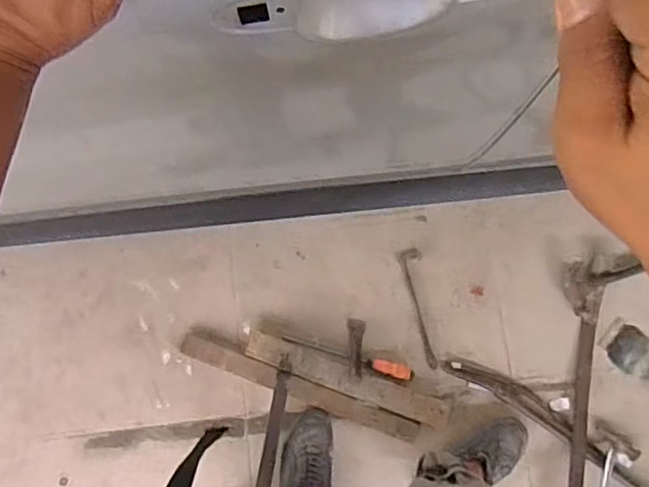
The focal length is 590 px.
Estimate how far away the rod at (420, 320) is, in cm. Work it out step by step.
Edges: (404, 249), (438, 368)
Real size ≈ 28.3 cm
Apparent size = √((438 - 404)² + (368 - 249)²) = 124 px
Depth = focal length × real size / apparent size = 590 × 28.3 / 124 = 134.7 cm
